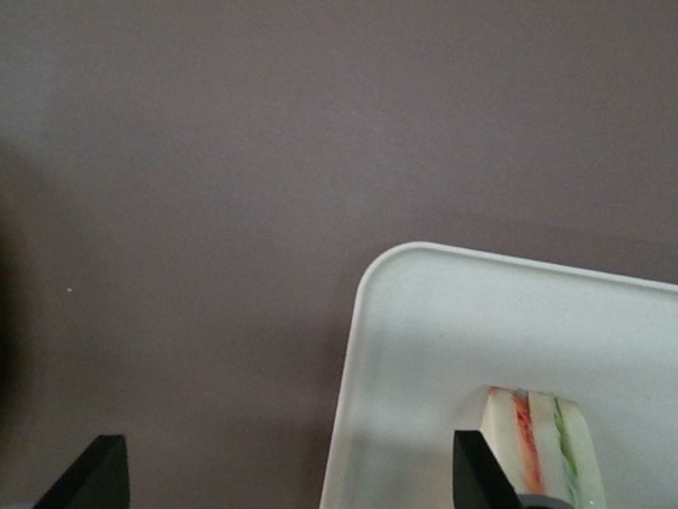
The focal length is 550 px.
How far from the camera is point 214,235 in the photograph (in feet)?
1.039

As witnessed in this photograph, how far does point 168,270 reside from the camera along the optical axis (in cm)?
32.0

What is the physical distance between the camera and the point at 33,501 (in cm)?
33.1

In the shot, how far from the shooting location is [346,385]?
298mm

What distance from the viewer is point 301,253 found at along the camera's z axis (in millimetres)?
310

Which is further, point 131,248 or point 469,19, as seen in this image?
point 131,248

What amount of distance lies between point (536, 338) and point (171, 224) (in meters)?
0.212

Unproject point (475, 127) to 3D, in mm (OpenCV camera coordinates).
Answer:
(73, -68, 298)

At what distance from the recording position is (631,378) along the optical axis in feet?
0.943

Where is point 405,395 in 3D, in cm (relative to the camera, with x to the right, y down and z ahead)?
(3.6, 7.6, 30.2)

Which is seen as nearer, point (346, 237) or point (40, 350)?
point (346, 237)

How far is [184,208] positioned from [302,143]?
0.079 metres

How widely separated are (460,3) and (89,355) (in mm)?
293

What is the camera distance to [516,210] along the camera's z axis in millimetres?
295

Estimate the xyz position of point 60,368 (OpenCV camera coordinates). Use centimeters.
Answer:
(-16.7, 6.8, 32.9)

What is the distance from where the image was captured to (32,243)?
13.01 inches

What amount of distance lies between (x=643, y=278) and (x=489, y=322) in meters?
0.081

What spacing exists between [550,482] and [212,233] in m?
0.214

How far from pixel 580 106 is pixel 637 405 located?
15.8cm

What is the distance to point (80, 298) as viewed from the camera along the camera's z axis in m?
0.327

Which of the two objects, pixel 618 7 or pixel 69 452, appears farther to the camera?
pixel 69 452
